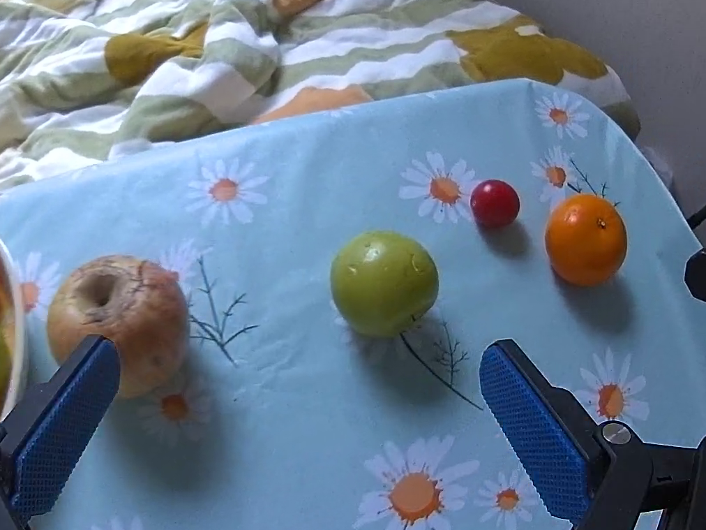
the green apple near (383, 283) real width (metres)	0.051
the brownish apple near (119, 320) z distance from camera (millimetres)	167
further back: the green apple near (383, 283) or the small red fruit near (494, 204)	small red fruit
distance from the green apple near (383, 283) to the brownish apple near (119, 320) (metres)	0.118
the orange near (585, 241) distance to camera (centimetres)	21.1
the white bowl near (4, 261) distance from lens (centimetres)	20.9
